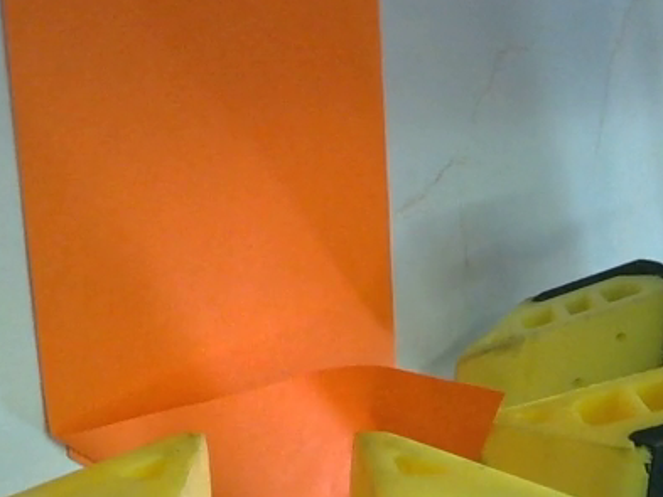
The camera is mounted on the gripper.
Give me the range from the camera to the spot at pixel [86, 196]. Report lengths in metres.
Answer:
About 0.118 metres
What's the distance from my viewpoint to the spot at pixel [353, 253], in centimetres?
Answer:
About 18.0 centimetres
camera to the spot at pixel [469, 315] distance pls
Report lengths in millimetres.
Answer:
About 232 millimetres
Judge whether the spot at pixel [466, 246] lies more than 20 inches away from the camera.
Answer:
No
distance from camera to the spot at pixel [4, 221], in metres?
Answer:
About 0.107 metres
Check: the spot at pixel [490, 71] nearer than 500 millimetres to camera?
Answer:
Yes
